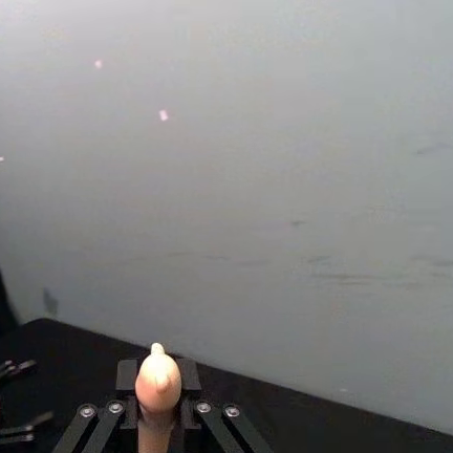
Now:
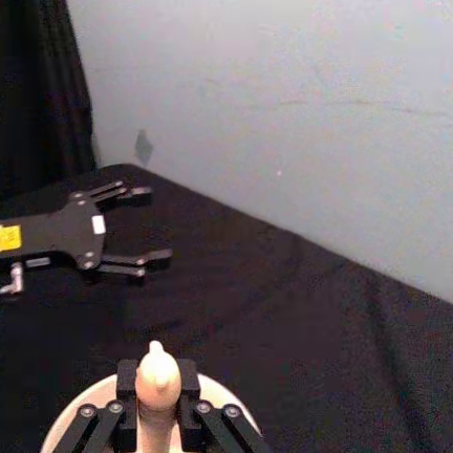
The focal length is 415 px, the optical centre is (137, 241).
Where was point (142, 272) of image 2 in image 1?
[30, 437]
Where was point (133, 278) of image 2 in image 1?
[25, 443]
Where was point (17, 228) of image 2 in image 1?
out of view
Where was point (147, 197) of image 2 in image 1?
[34, 368]
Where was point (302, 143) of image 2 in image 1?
[156, 286]
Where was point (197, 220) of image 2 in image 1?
[99, 361]
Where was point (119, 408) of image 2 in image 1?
on the gripper
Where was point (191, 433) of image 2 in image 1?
on the gripper
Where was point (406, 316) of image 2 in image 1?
[256, 410]
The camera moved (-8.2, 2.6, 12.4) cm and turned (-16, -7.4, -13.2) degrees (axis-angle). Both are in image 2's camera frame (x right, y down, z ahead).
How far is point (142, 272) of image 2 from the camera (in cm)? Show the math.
Match in image 1: (30, 437)
Lens distortion: small
Corrected for the turn = (30, 437) rotated by (16, 7.4, 13.2) degrees = (67, 286)
Parallax in x = 67 - 142 = -75 px
Pixels from centre = 67 - 137 = -70 px
Depth = (focal length · move right - pixels from centre · move ahead) / parallax = (415 · (-8.2) - (-70) · 12.4) / (-75) = (-3403 - (-868)) / (-75) = -2535 / (-75) = 33.8 cm
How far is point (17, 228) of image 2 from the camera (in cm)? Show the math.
Match in image 1: out of view, so can't triangulate
Depth by eye ≈ 35.0 cm
